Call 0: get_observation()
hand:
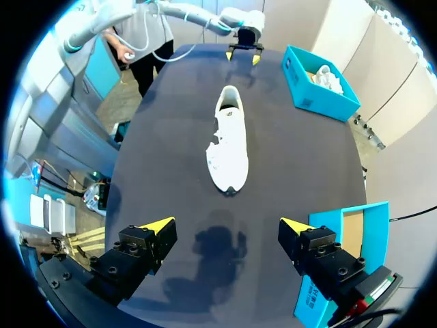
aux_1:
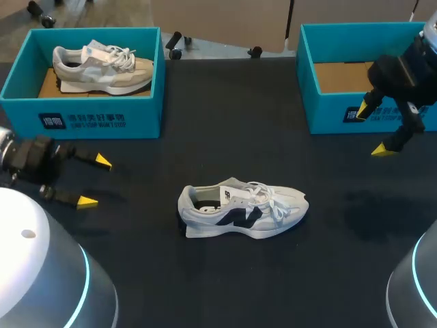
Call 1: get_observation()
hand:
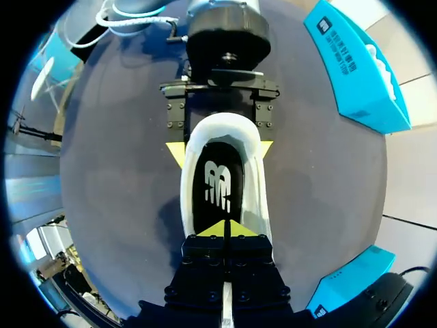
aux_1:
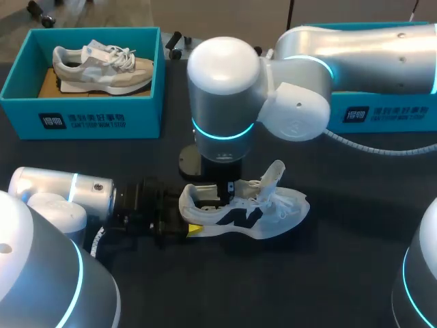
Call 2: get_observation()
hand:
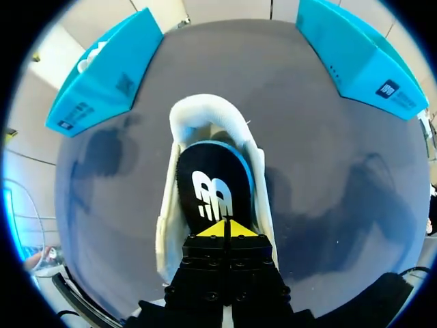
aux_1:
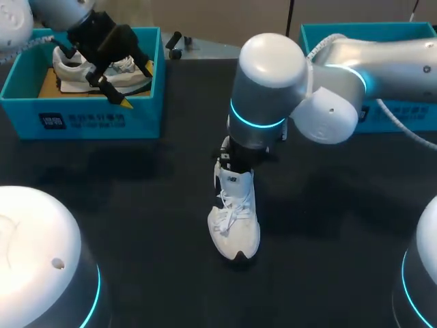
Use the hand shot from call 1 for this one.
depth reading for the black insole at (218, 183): 0.161 m.
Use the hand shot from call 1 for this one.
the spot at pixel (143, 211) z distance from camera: 0.187 m.
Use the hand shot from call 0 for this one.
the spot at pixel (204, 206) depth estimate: 0.368 m.
